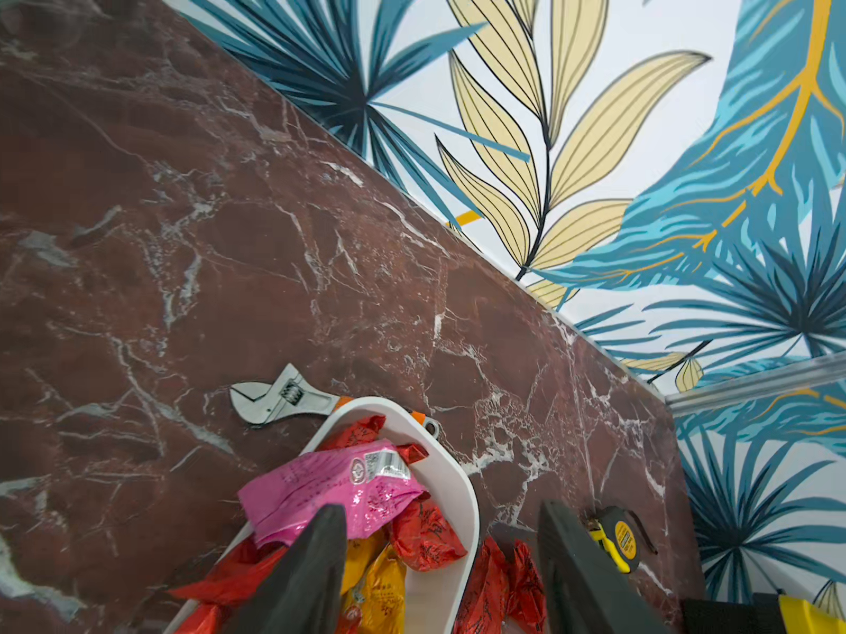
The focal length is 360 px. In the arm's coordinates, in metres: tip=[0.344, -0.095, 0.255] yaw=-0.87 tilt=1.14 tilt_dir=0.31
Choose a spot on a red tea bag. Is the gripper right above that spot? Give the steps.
Red tea bag: pixel (528, 611)
Where the gripper would land: (269, 526)
Gap right in the picture ≈ 0.274 m
Gap up in the picture ≈ -0.063 m
Picture right, in the arm's axes = (cos(yaw), sin(yaw)) = (cos(-0.87), sin(-0.87)) = (0.645, -0.764)
Picture up, in the arm's axes = (-sin(yaw), cos(yaw)) = (0.764, 0.645)
Move = gap right * picture right + gap up * picture up = 0.274 * (0.645, -0.764) + (-0.063) * (0.764, 0.645) = (0.129, -0.250) m
New position = tip + move = (0.344, -0.095) + (0.129, -0.250) = (0.473, -0.345) m
Length of the move = sqrt(0.129^2 + (-0.250)^2) = 0.281 m
Lined up (within 0.02 m)? 0.281 >= 0.02, so no
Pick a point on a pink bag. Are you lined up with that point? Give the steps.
Pink bag: pixel (362, 478)
Where the gripper would land: (269, 526)
Gap right in the picture ≈ 0.050 m
Gap up in the picture ≈ 0.026 m
Picture right, in the arm's axes = (cos(yaw), sin(yaw)) = (cos(-0.87), sin(-0.87)) = (0.645, -0.764)
Picture up, in the arm's axes = (-sin(yaw), cos(yaw)) = (0.764, 0.645)
Move = gap right * picture right + gap up * picture up = 0.050 * (0.645, -0.764) + 0.026 * (0.764, 0.645) = (0.052, -0.021) m
New position = tip + move = (0.344, -0.095) + (0.052, -0.021) = (0.396, -0.116) m
Length of the move = sqrt(0.052^2 + (-0.021)^2) = 0.056 m
Lined up (within 0.02 m)? 0.056 >= 0.02, so no
